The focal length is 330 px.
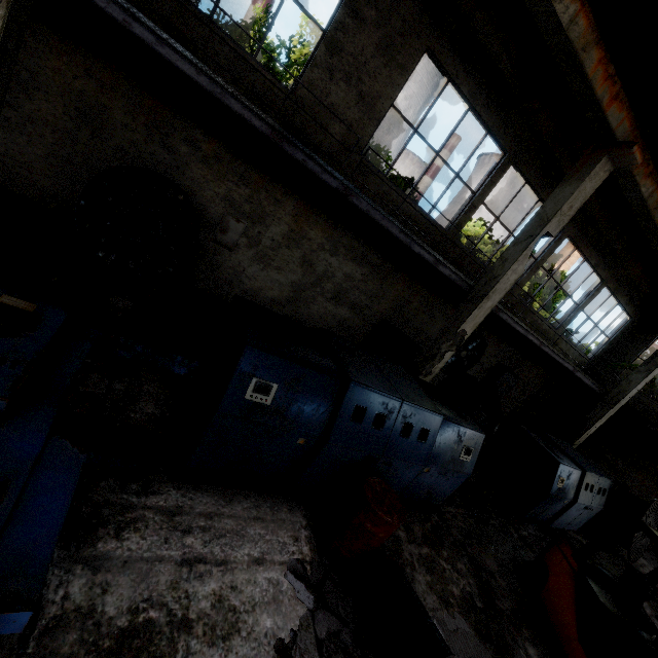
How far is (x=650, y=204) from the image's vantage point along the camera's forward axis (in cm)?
784

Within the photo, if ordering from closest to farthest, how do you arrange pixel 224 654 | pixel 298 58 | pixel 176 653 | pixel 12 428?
pixel 12 428 < pixel 176 653 < pixel 224 654 < pixel 298 58

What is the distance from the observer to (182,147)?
6.90 metres

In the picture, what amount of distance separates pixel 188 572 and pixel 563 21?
8959mm

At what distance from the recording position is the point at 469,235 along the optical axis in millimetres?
19125

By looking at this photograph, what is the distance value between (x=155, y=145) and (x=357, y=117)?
4458mm

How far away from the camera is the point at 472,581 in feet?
17.7

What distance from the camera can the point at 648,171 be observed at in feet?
23.9

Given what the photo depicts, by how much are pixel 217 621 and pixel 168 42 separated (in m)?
6.61

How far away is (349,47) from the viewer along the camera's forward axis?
6.93m

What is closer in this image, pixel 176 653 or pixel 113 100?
pixel 176 653

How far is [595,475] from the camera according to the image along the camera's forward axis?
9320mm

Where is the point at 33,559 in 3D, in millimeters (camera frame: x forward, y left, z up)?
(1355, 1218, -951)

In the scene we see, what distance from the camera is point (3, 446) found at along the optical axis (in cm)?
162

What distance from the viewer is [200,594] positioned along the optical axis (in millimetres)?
3031

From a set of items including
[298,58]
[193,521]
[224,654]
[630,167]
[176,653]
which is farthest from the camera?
[298,58]

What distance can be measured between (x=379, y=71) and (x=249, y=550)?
30.2 ft

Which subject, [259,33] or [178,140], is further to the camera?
[259,33]

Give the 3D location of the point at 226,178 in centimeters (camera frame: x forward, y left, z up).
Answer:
(744, 231, 341)

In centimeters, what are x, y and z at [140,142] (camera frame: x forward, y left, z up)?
(664, 381, 377)

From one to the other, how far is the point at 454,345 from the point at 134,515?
24.0ft

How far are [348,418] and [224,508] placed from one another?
5.99 ft

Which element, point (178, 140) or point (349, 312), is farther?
point (349, 312)
